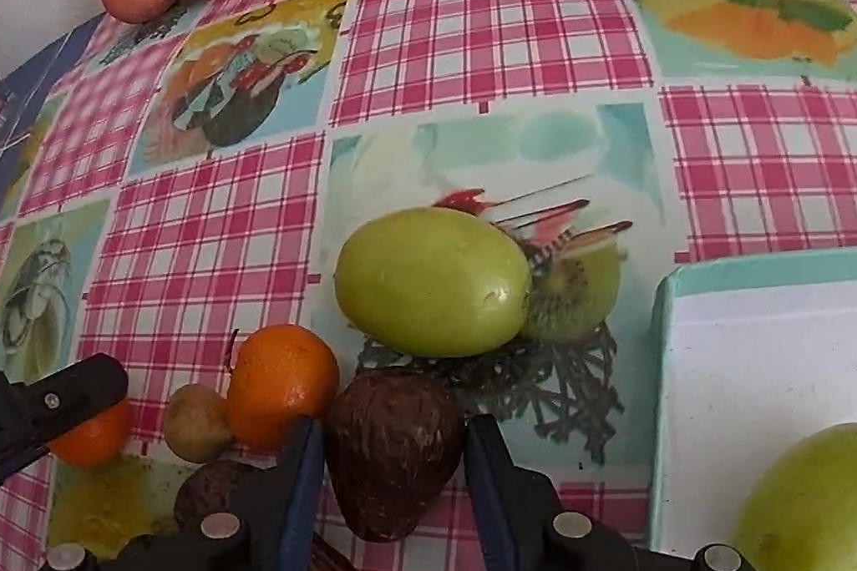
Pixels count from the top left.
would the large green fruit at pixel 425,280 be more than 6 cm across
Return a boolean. false
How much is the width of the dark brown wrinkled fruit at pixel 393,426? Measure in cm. 3.3 cm
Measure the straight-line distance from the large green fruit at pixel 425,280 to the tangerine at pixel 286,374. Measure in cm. 4.3 cm
